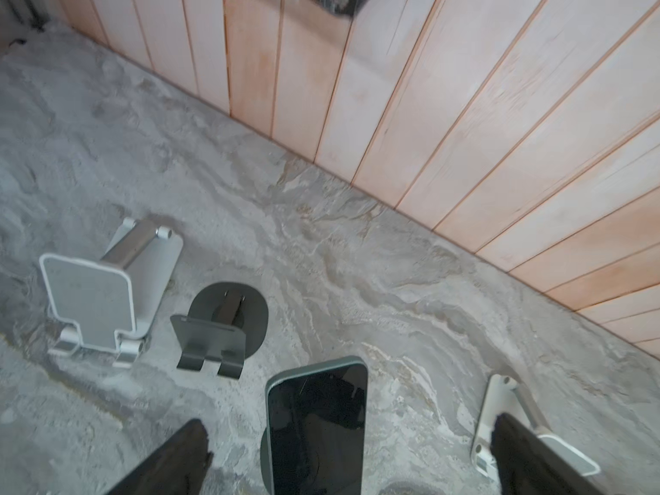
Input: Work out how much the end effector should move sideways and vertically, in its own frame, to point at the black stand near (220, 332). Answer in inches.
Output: 4.0 inches left, 2.5 inches down
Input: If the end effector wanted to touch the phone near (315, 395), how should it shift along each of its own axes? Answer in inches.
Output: 0.8 inches left, 2.8 inches down, 3.0 inches forward
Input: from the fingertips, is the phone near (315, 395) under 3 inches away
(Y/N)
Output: N
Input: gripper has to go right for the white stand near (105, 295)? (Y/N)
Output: N
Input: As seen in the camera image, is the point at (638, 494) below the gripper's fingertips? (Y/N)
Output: Y
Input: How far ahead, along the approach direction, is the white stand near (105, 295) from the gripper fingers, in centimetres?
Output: 14.9 centimetres
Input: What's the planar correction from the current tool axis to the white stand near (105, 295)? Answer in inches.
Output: 7.9 inches left, 1.6 inches down
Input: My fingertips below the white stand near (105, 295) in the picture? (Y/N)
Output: Y
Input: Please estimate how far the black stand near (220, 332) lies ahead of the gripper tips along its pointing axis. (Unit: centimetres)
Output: 12.9 centimetres
